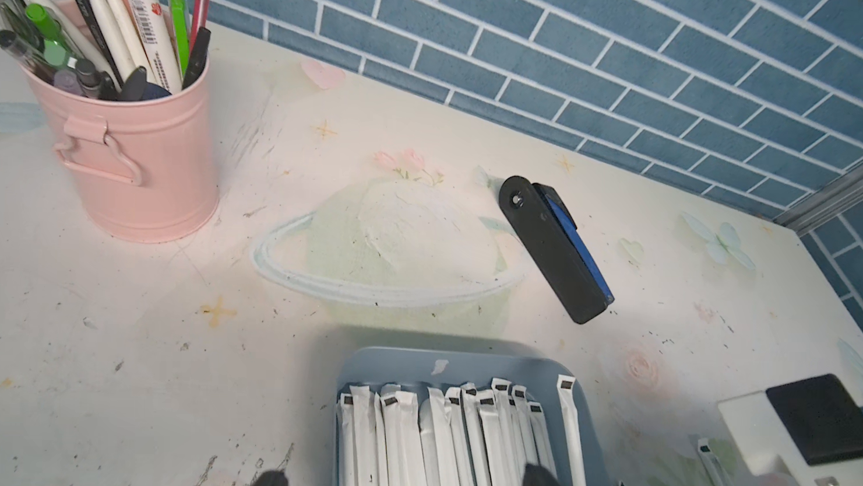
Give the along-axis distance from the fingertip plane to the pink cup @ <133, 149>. 163 mm
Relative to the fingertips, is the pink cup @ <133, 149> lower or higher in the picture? Higher
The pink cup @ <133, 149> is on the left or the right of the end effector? Left
